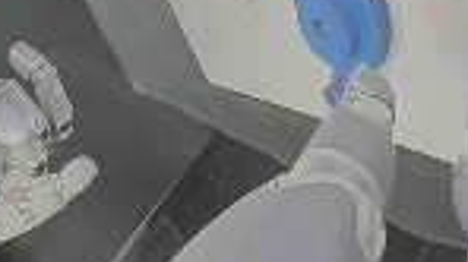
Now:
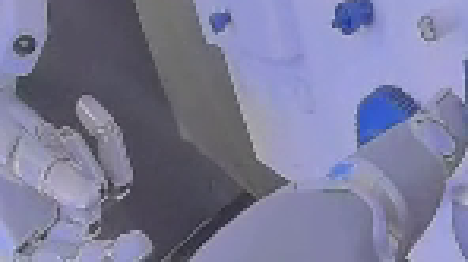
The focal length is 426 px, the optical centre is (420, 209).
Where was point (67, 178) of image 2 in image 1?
[5, 115]
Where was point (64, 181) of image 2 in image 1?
[2, 119]
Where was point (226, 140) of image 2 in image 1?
[175, 70]
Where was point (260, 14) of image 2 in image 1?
out of view
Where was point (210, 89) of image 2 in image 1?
[151, 22]
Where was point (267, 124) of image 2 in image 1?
[209, 34]
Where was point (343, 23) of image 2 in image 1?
out of view
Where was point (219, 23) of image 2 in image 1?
out of view
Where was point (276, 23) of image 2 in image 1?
out of view
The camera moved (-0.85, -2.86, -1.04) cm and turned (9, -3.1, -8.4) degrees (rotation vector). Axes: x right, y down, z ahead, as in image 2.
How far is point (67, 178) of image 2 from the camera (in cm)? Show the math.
Match in image 1: (5, 115)
Lens distortion: too large to triangulate
Depth by eye ≈ 18.5 cm
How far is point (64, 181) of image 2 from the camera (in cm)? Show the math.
Match in image 1: (2, 119)
Lens distortion: too large to triangulate
Depth by eye ≈ 18.4 cm
